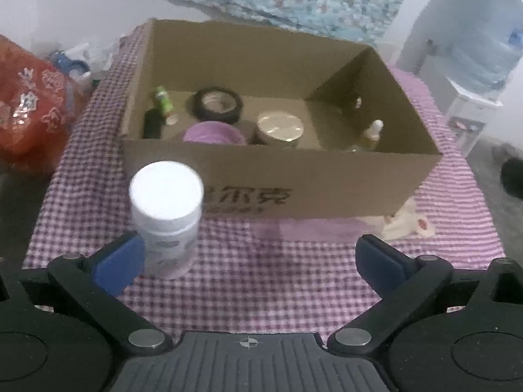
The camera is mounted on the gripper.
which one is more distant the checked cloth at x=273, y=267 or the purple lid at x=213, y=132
the purple lid
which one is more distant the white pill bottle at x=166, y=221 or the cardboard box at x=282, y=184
the cardboard box
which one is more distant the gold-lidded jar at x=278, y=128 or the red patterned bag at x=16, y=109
the red patterned bag
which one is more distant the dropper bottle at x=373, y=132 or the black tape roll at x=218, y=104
the black tape roll
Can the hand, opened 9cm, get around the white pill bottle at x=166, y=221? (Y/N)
Y
